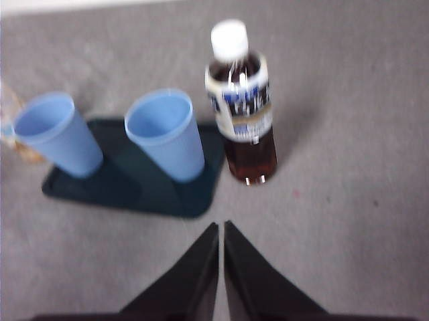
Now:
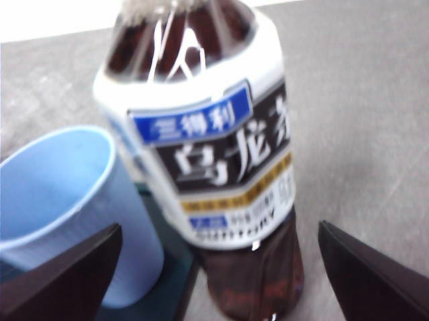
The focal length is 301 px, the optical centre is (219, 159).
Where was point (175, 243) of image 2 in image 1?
[211, 153]
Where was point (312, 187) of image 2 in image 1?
[285, 123]
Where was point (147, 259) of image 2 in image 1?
[201, 158]
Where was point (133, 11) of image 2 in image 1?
[222, 62]
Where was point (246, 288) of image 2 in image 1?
[251, 162]
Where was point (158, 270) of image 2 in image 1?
[204, 165]
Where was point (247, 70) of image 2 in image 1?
[257, 80]
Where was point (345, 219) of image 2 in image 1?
[300, 138]
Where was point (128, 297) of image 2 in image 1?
[193, 175]
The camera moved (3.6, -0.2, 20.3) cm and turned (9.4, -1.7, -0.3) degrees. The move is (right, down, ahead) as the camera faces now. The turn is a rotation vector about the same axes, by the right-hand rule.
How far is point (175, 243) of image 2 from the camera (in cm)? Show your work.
Match in image 1: (211, 153)
Lens distortion: small
Without the rotation = (211, 153) rotated by (-9.4, 1.7, 0.3) degrees = (220, 203)
Disparity in x = 220 − 175 = 45 px
Pixels from centre = 220 − 219 = 1 px
Depth = (focal length × move right − pixels from centre × move ahead) / disparity = (301 × 3.6 − 1 × 20.3) / 45 = (1083.6 − 20.3) / 45 = 1063.3 / 45 = 23.6 cm
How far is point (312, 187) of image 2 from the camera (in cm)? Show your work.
Match in image 1: (285, 123)
Lens distortion: small
Without the rotation = (285, 123) rotated by (-9.4, 1.7, 0.3) degrees = (294, 173)
Disparity in x = 294 − 312 = -18 px
Pixels from centre = 294 − 219 = 75 px
Depth = (focal length × move right − pixels from centre × move ahead) / disparity = (301 × 3.6 − 75 × 20.3) / (-18) = (1083.6 − 1522.5) / (-18) = -438.9 / (-18) = 24.4 cm
